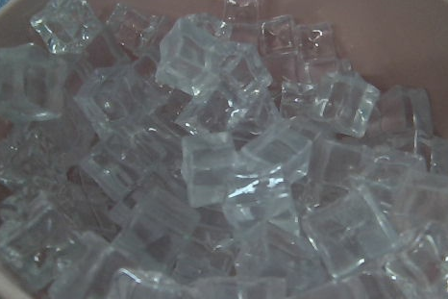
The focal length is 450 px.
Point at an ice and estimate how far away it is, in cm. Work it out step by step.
Pixel: (25, 77)
Edges: (18, 121), (31, 44)
Size in the image = sqrt((31 - 18)^2 + (121 - 44)^2) = 78 px
True size ≈ 3.0 cm
Depth = focal length * true size / size in the image = 450 * 3.0 / 78 = 17.3 cm
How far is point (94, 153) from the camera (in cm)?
18.1
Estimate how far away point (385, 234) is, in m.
0.15
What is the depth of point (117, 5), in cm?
21.1
